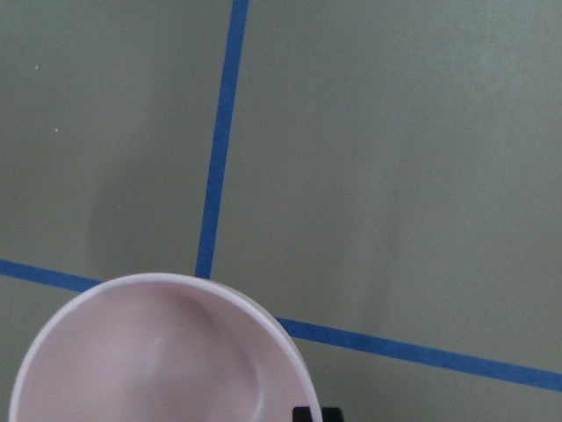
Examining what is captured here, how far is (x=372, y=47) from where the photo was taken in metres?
0.238

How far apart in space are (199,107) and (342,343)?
0.549 ft

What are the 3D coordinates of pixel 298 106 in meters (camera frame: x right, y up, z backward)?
(0.010, 0.062, -0.244)

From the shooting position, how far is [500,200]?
0.754ft

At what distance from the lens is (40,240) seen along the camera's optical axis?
0.266 metres

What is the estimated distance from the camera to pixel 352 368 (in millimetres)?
241

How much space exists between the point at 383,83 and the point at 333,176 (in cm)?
6.1

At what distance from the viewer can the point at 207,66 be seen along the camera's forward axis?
251 millimetres

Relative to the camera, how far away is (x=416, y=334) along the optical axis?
0.236 m

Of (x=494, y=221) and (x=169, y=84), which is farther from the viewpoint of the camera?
(x=169, y=84)

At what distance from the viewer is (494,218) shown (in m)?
0.230

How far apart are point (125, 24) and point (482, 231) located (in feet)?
0.828

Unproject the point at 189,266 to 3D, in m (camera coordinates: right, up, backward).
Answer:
(-0.057, -0.036, -0.253)

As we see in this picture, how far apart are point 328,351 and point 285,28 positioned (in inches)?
7.70

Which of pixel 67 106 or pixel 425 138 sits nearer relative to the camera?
pixel 425 138

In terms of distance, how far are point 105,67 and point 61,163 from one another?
0.224 feet

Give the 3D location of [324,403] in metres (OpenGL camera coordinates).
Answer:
(0.026, -0.116, -0.243)

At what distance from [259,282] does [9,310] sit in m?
0.171

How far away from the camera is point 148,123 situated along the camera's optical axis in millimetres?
256

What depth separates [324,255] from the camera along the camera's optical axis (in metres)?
0.243
